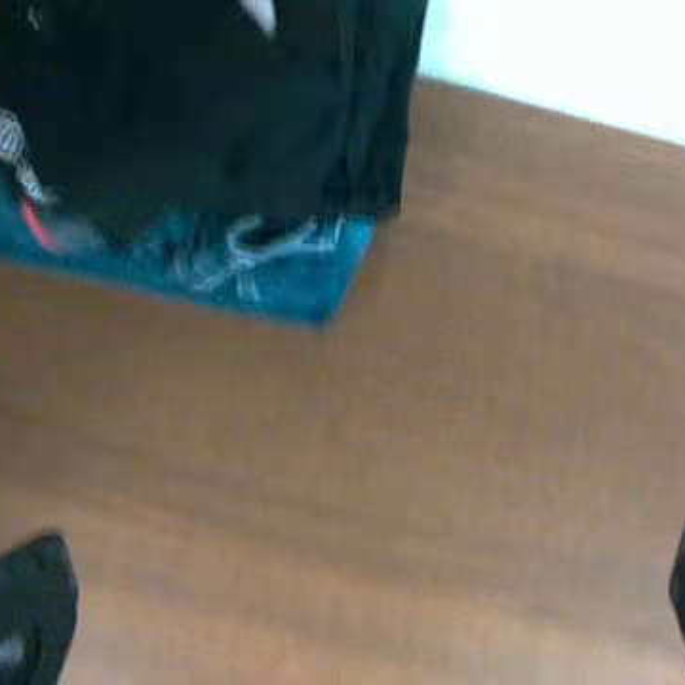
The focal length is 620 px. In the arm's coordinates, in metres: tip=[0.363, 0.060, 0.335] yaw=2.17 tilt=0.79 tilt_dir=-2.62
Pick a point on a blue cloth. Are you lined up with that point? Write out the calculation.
Blue cloth: at (290, 292)
Spot straight below the gripper: (332, 557)
Error right in the picture ≈ -0.037 m
Error up in the picture ≈ 0.182 m
Picture right, in the arm's axes = (cos(yaw), sin(yaw)) = (cos(2.17), sin(2.17)) = (-0.564, 0.826)
Picture up, in the arm's axes = (-sin(yaw), cos(yaw)) = (-0.826, -0.564)
Move = error right × picture right + error up × picture up = -0.037 × (-0.564, 0.826) + 0.182 × (-0.826, -0.564) = (-0.129, -0.133) m
Target = tip + move = (0.363, 0.060) + (-0.129, -0.133) = (0.234, -0.073) m
Length of the move = √((-0.129)² + (-0.133)²) = 0.185 m
Lined up (within 0.02 m)? 0.185 ≥ 0.02, so no
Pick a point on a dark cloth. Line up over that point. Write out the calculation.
Dark cloth: at (183, 113)
Spot straight below the gripper: (332, 557)
Error right in the picture ≈ -0.096 m
Error up in the picture ≈ 0.239 m
Picture right, in the arm's axes = (cos(yaw), sin(yaw)) = (cos(2.17), sin(2.17)) = (-0.564, 0.826)
Picture up, in the arm's axes = (-sin(yaw), cos(yaw)) = (-0.826, -0.564)
Move = error right × picture right + error up × picture up = -0.096 × (-0.564, 0.826) + 0.239 × (-0.826, -0.564) = (-0.143, -0.214) m
Target = tip + move = (0.363, 0.060) + (-0.143, -0.214) = (0.220, -0.154) m
Length of the move = √((-0.143)² + (-0.214)²) = 0.257 m
Already lined up (within 0.02 m)? 0.257 ≥ 0.02, so no
